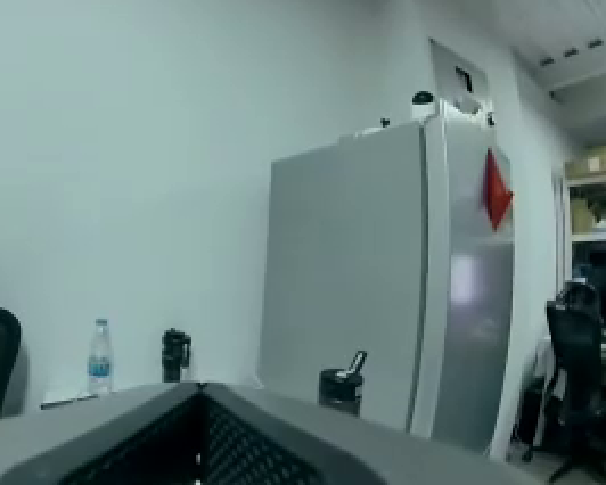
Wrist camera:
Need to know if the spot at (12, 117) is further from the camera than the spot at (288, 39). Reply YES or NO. NO
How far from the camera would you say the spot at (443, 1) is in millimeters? Depth: 1504 mm.
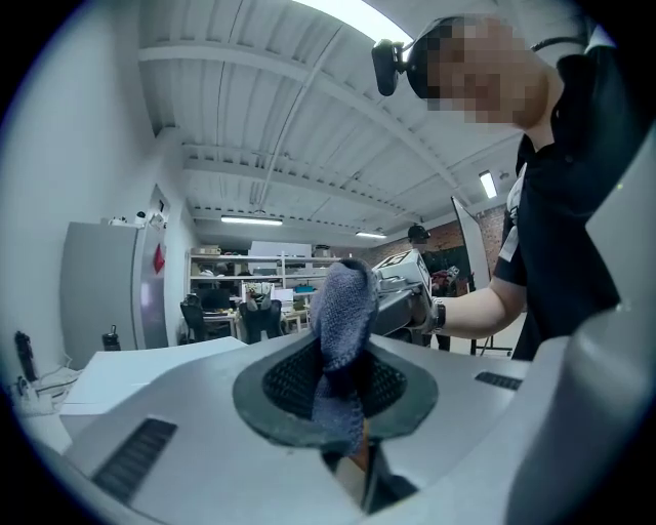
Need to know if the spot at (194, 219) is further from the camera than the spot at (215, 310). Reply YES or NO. YES
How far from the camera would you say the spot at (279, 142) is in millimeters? Depth: 1472 mm.
